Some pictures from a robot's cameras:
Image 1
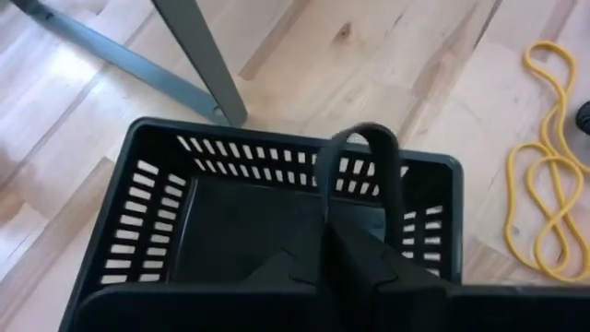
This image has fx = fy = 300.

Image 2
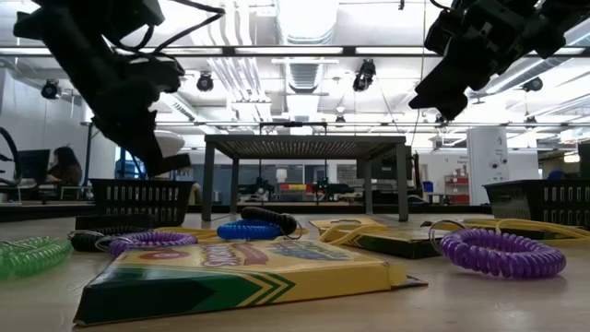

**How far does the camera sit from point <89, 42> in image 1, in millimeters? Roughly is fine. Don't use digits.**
two hundred twenty-six millimetres

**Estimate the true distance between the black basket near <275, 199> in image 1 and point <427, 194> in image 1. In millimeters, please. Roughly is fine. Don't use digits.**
eighty-four millimetres

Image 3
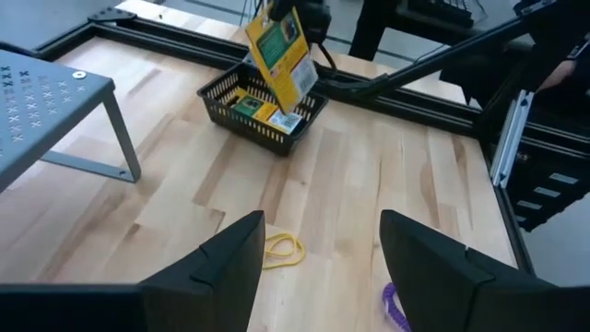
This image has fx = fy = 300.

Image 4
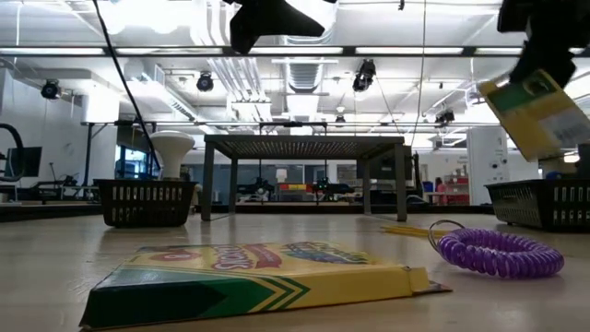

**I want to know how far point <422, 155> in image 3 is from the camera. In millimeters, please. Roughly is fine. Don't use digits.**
four hundred seventy-five millimetres

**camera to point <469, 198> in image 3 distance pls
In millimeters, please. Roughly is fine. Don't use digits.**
four hundred twenty-eight millimetres

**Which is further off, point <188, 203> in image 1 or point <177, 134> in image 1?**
point <188, 203> in image 1

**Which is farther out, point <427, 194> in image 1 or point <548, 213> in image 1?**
point <548, 213> in image 1

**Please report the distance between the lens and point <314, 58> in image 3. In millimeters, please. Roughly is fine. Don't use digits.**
six hundred thirteen millimetres

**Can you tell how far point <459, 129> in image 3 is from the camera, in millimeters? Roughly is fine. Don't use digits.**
five hundred twenty-four millimetres

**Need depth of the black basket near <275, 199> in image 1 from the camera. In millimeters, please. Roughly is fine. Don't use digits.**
one hundred eighty millimetres

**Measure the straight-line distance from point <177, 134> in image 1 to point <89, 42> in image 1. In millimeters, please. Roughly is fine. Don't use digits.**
one hundred fifty-three millimetres

